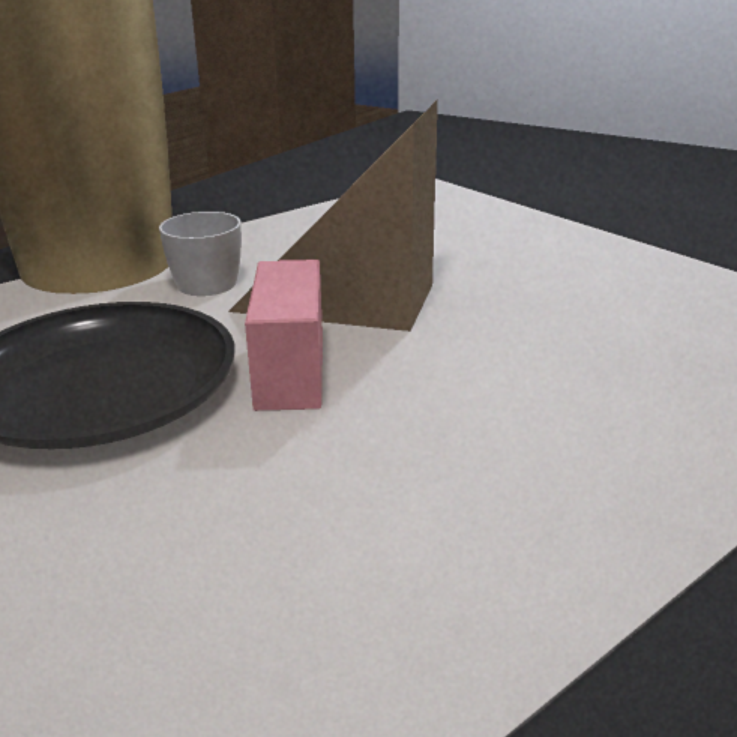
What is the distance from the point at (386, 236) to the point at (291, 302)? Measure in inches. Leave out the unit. 3
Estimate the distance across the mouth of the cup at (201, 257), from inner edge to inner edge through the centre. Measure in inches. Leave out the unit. 2
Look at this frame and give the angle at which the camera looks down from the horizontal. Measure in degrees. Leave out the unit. 30
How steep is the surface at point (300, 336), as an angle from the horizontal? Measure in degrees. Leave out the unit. 90
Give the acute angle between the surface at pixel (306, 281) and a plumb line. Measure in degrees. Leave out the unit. 90
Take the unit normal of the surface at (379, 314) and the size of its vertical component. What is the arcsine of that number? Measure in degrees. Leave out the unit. 0
